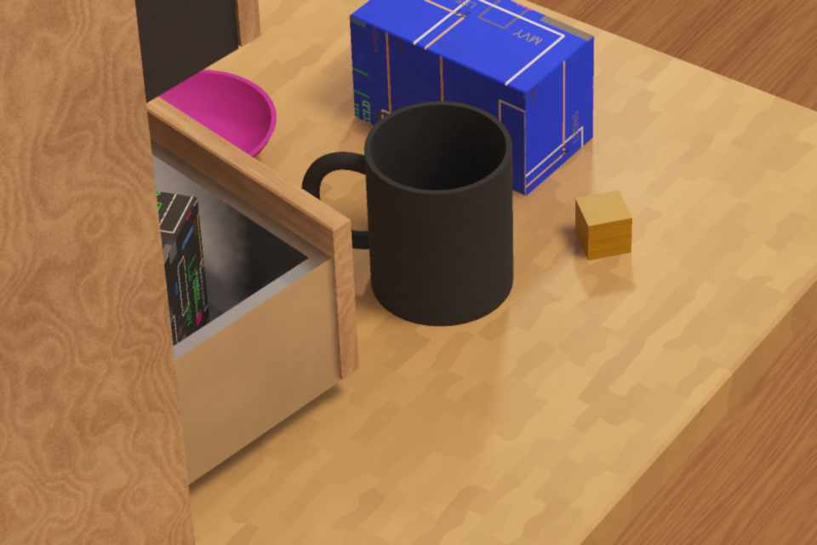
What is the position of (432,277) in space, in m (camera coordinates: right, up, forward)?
(0.013, -0.002, 1.580)

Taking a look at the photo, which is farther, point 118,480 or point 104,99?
point 118,480

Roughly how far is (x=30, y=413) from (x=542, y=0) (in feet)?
6.94

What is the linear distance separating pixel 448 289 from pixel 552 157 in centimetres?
14.0

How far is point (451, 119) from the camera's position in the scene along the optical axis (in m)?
1.60

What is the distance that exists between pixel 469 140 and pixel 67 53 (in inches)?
15.69

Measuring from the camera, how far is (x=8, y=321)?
1.30 metres

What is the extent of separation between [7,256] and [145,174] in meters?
0.08

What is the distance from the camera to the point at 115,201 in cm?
131.8

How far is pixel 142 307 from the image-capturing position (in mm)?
1367

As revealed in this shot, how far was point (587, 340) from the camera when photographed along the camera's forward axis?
159.2 cm

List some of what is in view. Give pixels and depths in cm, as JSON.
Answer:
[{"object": "box", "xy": [480, 71], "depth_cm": 164.9}]

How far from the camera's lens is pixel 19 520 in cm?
137.4

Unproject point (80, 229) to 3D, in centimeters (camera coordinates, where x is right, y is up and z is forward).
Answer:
(-14.3, 1.9, 131.0)

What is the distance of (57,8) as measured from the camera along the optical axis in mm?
1235

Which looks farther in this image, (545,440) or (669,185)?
(669,185)

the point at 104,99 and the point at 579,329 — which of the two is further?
the point at 579,329

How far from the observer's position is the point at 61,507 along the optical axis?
1392mm
